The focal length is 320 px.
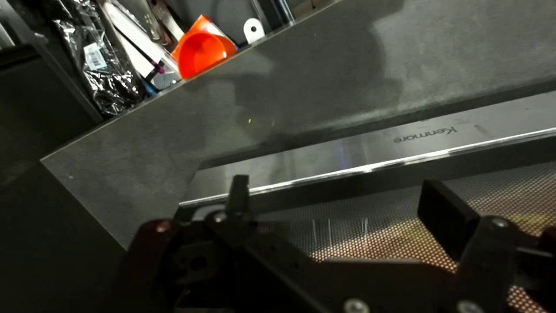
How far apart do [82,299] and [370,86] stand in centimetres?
41.1

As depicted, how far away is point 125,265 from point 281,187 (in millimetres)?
198

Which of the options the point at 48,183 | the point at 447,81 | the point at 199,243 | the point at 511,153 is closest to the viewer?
the point at 199,243

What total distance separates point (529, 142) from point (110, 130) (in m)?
0.40

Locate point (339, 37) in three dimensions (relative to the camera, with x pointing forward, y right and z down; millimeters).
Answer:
(292, 56, -110)

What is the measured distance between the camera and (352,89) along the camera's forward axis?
31.5 cm

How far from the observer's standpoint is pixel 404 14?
279mm

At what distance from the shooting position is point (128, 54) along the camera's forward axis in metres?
0.44

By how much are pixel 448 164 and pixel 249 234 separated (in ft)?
0.70

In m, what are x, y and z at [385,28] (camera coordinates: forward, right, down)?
(0.285, 0.097, -0.115)

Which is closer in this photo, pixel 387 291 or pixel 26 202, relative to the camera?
pixel 387 291

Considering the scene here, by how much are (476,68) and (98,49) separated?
437 mm

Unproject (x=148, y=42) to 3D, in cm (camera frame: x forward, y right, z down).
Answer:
(43.0, -17.5, -15.4)

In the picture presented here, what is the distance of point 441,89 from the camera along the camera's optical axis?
30.8cm

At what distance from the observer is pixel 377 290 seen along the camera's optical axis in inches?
3.27

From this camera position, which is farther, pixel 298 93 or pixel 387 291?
pixel 298 93

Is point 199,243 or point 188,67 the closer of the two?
point 199,243

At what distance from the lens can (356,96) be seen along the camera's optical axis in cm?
31.8

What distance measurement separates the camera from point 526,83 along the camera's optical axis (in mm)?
300

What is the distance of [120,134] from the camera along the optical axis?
0.36 meters

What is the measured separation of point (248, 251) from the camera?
9.0 centimetres

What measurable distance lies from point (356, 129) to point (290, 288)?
278 millimetres

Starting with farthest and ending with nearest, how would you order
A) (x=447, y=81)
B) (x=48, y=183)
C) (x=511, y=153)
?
(x=48, y=183) → (x=447, y=81) → (x=511, y=153)
